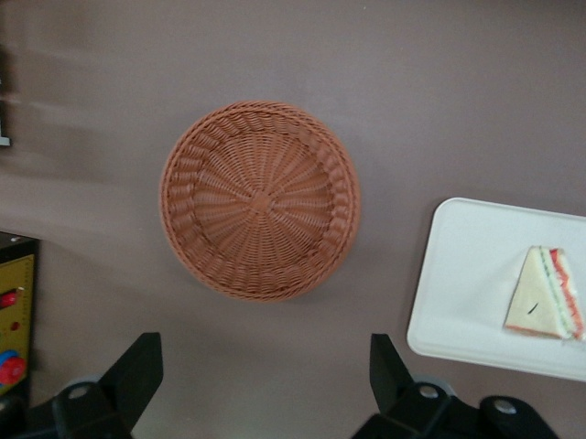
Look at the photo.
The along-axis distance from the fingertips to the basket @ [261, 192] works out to 39.8 centimetres.
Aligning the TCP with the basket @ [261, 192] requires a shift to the left.
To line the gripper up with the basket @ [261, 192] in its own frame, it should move 3.8 centimetres left and 3.6 centimetres up.
